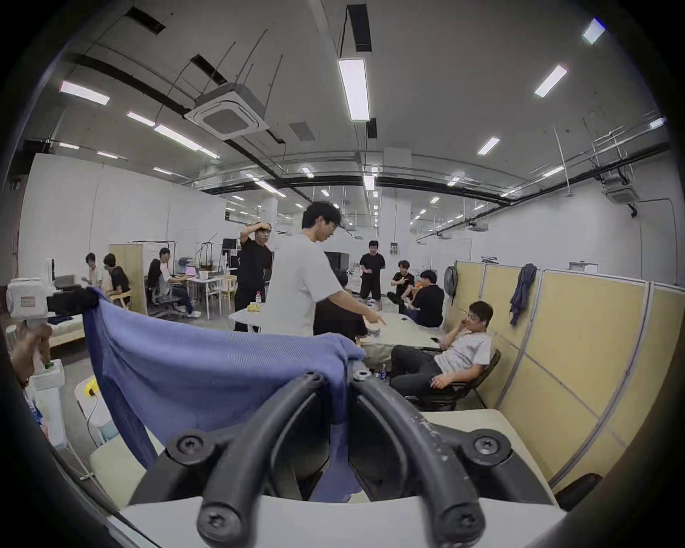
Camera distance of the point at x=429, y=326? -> 2.51m.
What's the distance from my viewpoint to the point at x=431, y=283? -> 2.67m.
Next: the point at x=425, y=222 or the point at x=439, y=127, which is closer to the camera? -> The point at x=439, y=127.
